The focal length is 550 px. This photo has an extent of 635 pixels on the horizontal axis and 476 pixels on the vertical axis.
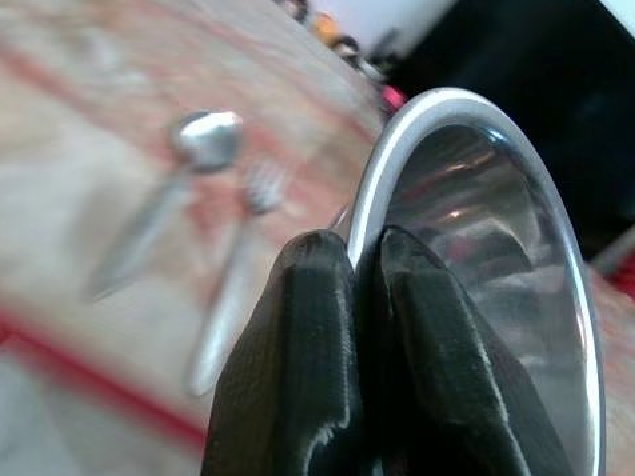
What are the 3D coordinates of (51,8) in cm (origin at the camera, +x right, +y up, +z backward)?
(-17.1, 14.7, -33.6)

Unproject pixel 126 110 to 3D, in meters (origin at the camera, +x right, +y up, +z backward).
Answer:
(-0.111, 0.075, -0.310)

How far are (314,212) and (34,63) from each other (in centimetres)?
19.5

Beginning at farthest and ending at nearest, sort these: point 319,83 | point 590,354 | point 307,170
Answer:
point 319,83 > point 307,170 > point 590,354

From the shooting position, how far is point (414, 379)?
0.204 feet

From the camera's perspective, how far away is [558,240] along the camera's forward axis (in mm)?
177

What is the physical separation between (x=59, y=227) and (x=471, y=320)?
0.191 m

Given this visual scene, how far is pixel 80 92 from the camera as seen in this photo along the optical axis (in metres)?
0.292

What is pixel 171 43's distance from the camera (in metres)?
0.435

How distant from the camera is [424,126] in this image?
118mm

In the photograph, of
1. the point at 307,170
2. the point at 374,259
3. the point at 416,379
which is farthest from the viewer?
the point at 307,170

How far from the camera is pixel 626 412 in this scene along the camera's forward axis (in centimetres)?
58.7

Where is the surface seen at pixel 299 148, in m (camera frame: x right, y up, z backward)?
(-0.016, 0.077, -0.466)

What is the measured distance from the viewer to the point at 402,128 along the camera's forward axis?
0.363 feet

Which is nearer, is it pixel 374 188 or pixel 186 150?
pixel 374 188

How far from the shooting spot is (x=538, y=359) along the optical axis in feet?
0.581

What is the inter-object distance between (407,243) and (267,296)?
2.7cm

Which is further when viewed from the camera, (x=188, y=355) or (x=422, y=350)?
(x=188, y=355)

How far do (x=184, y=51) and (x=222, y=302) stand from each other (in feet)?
0.911

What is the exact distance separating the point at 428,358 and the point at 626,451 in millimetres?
545

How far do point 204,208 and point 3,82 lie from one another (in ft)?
0.377

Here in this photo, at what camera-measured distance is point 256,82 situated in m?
0.521

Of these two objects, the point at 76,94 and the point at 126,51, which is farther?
the point at 126,51
